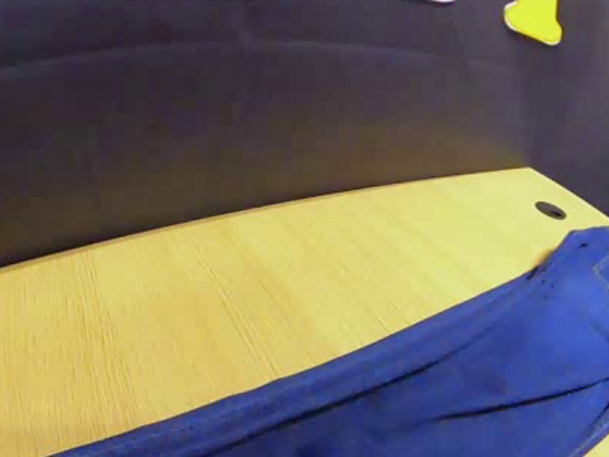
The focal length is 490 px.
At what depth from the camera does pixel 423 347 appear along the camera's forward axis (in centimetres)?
40.7

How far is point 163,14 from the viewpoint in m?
0.364

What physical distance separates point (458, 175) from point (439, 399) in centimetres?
48.4

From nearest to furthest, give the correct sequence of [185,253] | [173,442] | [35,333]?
1. [173,442]
2. [35,333]
3. [185,253]

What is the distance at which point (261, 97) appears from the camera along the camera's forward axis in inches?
18.73

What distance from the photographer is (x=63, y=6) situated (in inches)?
12.36

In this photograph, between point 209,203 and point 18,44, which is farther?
point 209,203

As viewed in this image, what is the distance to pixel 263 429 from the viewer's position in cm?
31.1

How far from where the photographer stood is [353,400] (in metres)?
0.347

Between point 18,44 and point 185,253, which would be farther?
point 185,253

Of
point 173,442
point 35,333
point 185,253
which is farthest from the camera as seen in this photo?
point 185,253

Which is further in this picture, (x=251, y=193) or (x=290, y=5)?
(x=251, y=193)

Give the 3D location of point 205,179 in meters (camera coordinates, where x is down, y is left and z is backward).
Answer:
(-0.061, 0.105, -0.519)

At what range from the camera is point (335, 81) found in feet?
1.669

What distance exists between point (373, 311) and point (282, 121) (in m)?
0.237

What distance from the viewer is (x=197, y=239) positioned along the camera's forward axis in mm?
530

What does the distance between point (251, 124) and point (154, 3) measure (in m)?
0.178

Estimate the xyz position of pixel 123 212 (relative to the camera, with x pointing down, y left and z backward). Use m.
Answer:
(-0.023, 0.193, -0.492)

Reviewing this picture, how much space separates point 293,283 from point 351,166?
22.2 centimetres

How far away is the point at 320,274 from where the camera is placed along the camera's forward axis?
1.626ft

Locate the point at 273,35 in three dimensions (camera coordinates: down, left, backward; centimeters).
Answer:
(-21.1, 0.9, -43.3)

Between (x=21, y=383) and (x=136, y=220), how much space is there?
24.8cm

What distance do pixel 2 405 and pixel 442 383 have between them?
14.46 inches
